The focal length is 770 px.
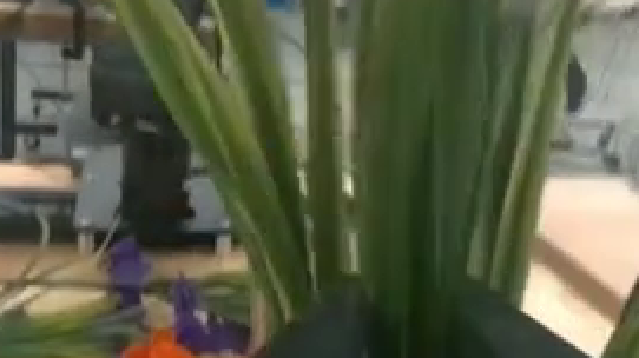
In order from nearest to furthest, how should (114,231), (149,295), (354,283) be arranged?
(354,283)
(149,295)
(114,231)

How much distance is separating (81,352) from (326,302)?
38.0 centimetres

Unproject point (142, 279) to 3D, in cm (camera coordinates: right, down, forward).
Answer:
(-11.5, 6.5, 50.5)

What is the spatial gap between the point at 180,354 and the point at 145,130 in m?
0.263

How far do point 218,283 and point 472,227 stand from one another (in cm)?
40.5

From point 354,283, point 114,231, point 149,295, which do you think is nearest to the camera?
point 354,283

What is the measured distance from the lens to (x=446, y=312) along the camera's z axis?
0.098 metres

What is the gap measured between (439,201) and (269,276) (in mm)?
31

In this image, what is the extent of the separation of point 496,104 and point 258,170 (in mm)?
38

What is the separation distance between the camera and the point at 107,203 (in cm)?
60.4

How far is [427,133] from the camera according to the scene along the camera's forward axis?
0.108 metres

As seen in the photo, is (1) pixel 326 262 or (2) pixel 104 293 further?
(2) pixel 104 293

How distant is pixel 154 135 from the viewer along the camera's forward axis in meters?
0.594

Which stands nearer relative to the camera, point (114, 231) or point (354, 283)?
point (354, 283)

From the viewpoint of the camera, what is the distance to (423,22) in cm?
10.8

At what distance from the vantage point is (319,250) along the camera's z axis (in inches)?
4.67

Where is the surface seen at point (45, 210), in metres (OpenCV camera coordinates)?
(-0.208, 0.024, 0.592)

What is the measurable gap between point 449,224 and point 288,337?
0.037 meters

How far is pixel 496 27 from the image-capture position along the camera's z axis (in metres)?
0.108

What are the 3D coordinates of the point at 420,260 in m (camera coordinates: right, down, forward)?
(0.015, 0.012, 0.109)

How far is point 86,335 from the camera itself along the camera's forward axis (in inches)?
17.65

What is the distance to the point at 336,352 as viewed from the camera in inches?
3.08
